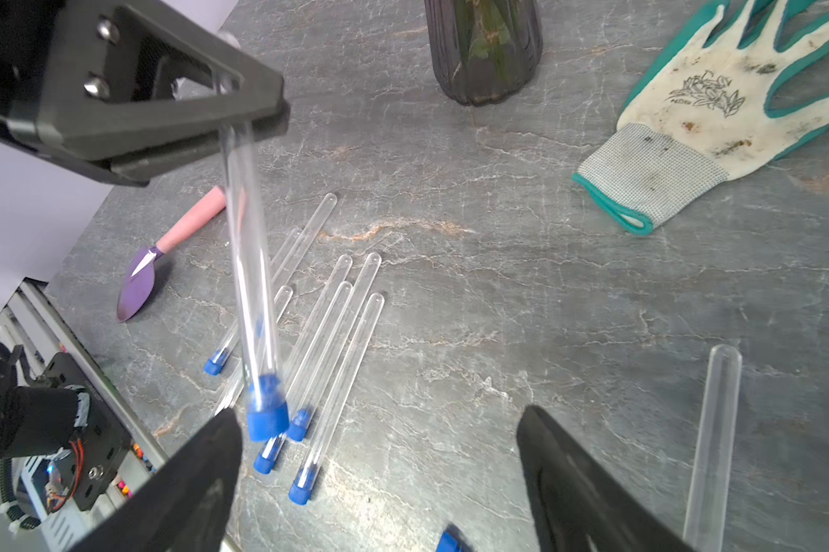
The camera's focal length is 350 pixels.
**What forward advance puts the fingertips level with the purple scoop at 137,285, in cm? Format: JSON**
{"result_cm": 29.1}

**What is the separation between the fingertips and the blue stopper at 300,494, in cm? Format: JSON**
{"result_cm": 22.8}

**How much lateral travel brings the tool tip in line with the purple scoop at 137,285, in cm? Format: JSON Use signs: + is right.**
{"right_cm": -29.7}

